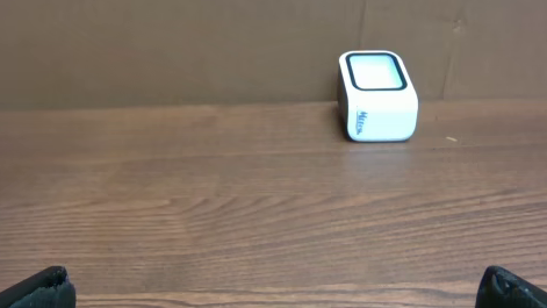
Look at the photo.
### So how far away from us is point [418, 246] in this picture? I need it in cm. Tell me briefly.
The estimated depth of point [418, 246] from the camera is 33.8 cm.

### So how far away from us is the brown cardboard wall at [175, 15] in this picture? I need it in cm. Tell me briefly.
The estimated depth of the brown cardboard wall at [175, 15] from the camera is 56.3 cm.

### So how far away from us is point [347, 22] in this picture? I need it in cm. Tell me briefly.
The estimated depth of point [347, 22] from the camera is 56.8 cm.

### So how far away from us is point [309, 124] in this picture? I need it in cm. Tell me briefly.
The estimated depth of point [309, 124] from the camera is 54.9 cm.

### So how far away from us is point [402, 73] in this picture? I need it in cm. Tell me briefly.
The estimated depth of point [402, 73] from the camera is 51.0 cm.

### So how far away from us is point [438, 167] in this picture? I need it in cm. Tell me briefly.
The estimated depth of point [438, 167] from the camera is 44.9 cm.

